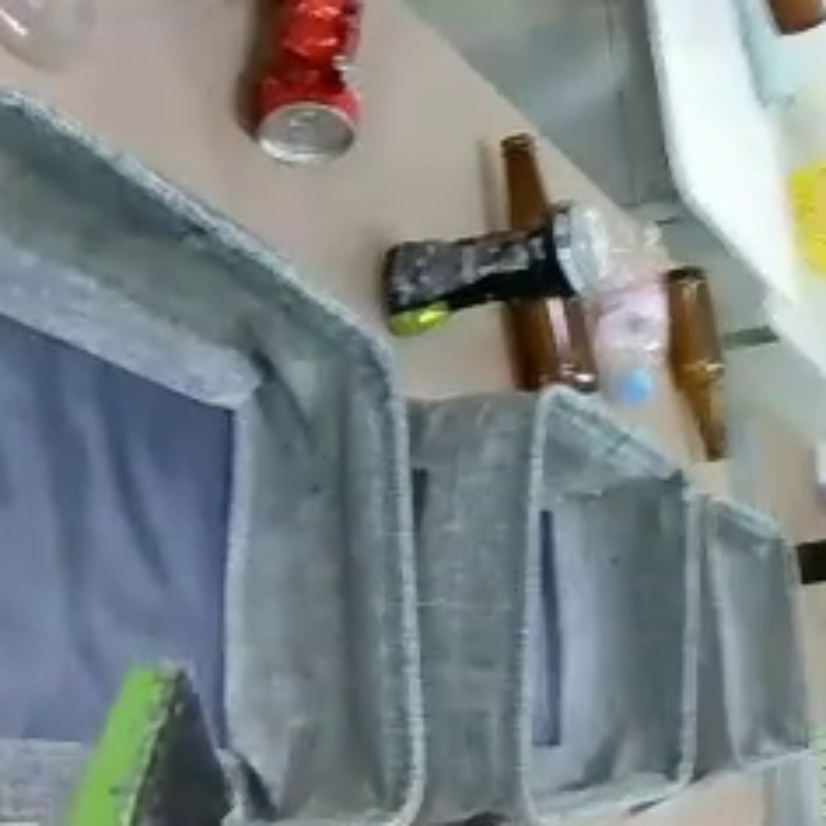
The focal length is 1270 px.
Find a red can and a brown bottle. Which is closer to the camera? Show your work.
Red can: at (302, 89), depth ≈ 63.2 cm
Brown bottle: at (698, 365), depth ≈ 124.1 cm
Comparison: 63.2 < 124.1
Closer: red can
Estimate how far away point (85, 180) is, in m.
0.421
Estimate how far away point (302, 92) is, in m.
0.629
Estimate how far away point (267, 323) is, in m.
0.546
